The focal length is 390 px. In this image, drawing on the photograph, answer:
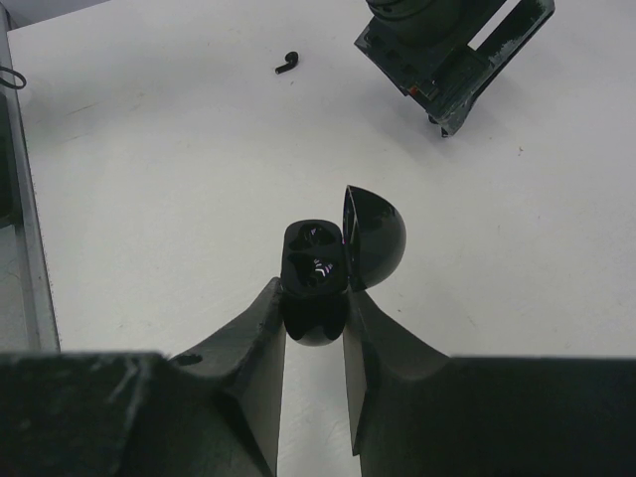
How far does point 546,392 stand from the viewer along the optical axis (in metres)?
0.033

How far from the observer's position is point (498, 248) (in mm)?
298

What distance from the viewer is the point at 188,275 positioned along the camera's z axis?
0.989ft

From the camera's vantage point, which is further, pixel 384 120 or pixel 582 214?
pixel 384 120

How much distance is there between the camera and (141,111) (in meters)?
0.402

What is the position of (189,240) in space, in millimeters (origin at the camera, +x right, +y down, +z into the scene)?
(-107, 0, 318)

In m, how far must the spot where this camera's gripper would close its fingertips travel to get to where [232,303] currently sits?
0.155

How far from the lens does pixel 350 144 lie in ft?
1.185

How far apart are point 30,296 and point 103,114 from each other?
20.4 centimetres

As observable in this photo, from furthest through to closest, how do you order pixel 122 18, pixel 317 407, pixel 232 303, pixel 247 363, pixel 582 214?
pixel 122 18
pixel 582 214
pixel 232 303
pixel 317 407
pixel 247 363

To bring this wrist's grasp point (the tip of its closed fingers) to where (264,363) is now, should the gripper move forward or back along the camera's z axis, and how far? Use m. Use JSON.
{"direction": "back", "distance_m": 0.066}

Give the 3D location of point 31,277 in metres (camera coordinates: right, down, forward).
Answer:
(-0.234, 0.030, 0.310)

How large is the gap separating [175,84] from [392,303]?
0.333 metres

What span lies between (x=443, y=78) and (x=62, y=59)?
44.8 cm

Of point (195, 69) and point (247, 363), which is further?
point (195, 69)

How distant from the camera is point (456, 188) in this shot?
1.082 ft

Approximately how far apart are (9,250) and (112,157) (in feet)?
0.390

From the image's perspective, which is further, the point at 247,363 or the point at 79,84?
the point at 79,84

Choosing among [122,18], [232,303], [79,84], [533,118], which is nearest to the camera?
[232,303]

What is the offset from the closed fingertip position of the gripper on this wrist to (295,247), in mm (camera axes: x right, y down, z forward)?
(-7, -15, -13)

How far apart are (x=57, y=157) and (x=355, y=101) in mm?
300

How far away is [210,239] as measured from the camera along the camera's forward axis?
0.317 meters

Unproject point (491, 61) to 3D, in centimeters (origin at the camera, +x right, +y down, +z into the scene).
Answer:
(12.0, -12.5, 26.7)

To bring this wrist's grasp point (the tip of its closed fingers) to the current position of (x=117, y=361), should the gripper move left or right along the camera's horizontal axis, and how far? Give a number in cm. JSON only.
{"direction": "left", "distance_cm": 1.7}

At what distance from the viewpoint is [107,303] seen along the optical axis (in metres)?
0.294

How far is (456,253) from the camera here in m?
0.298

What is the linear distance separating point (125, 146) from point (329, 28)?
0.271 meters
